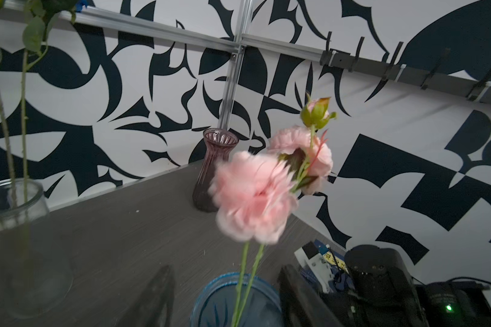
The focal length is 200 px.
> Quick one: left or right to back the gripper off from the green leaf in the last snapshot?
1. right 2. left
1
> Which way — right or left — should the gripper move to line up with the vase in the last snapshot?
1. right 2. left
2
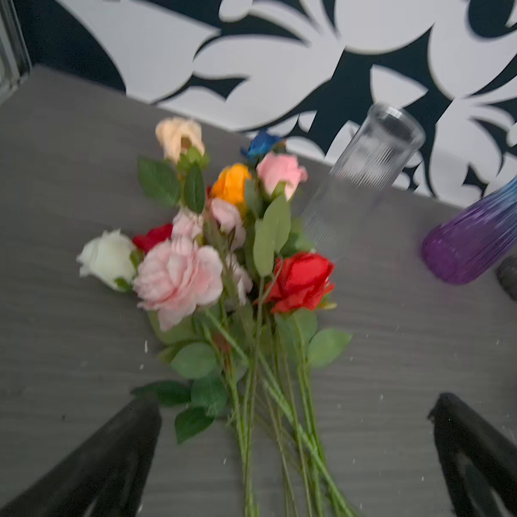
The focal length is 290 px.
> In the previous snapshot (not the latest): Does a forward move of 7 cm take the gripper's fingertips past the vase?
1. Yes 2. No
2
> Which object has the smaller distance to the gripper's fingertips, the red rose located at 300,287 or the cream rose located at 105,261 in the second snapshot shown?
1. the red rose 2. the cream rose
1
